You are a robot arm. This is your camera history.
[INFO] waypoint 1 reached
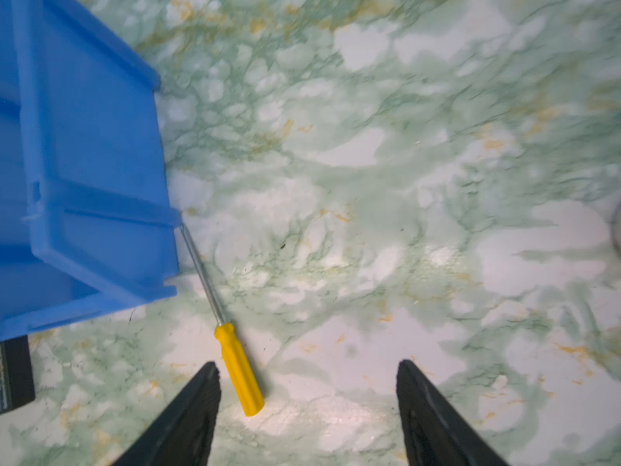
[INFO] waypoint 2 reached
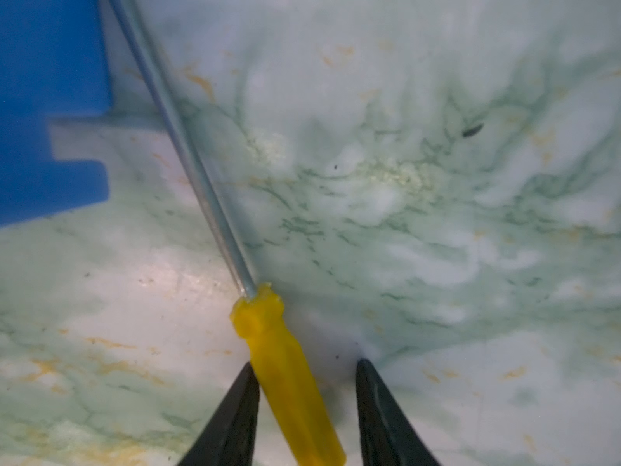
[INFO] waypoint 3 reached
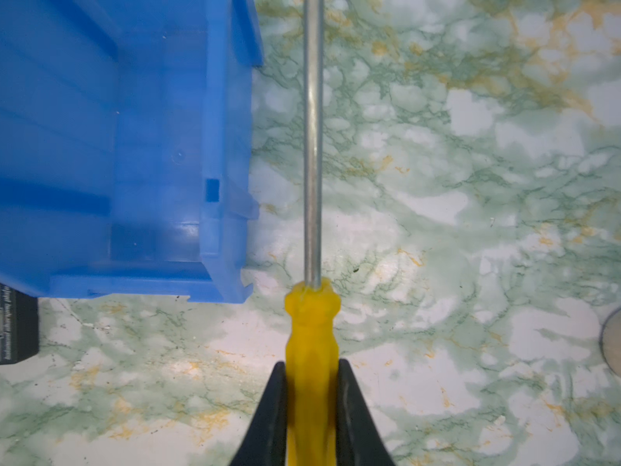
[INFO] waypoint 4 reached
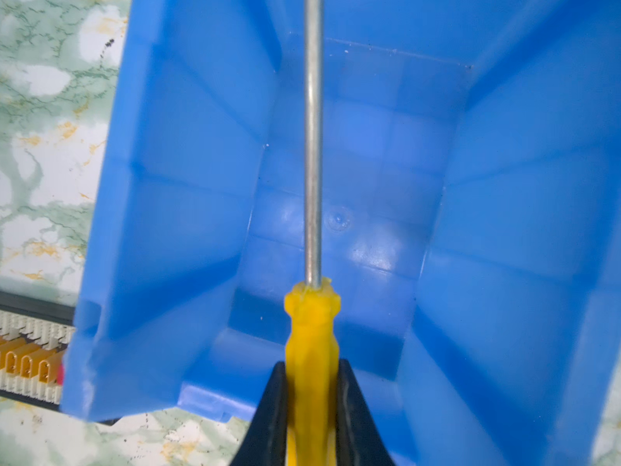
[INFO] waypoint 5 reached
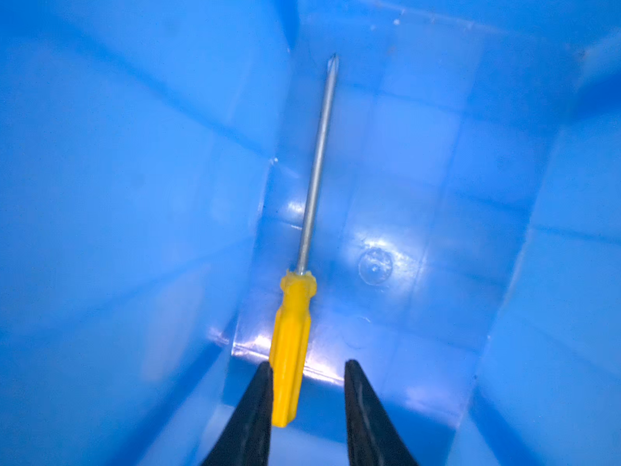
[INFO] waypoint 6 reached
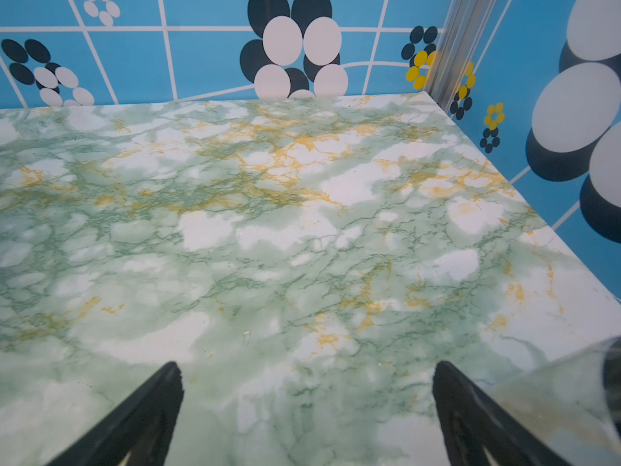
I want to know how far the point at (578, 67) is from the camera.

Around 28.7 centimetres

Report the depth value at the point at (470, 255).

Around 23.4 centimetres

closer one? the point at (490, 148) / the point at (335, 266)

The point at (335, 266)

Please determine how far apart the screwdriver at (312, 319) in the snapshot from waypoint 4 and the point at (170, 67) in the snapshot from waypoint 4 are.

Around 9.3 centimetres

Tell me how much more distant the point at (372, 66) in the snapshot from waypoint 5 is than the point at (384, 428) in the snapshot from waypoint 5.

Around 6.0 centimetres

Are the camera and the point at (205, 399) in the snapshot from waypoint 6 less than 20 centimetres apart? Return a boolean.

True

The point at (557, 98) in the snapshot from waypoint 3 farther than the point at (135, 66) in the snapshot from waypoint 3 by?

Around 4.2 centimetres

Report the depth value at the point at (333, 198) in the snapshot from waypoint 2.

Around 8.2 centimetres

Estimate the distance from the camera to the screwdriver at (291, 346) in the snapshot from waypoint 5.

Around 12.8 centimetres

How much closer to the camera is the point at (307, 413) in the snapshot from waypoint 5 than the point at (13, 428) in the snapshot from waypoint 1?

9.3 centimetres

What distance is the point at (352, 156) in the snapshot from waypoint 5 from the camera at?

Around 13.2 centimetres

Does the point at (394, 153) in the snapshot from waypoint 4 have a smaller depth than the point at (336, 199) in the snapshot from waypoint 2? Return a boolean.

False

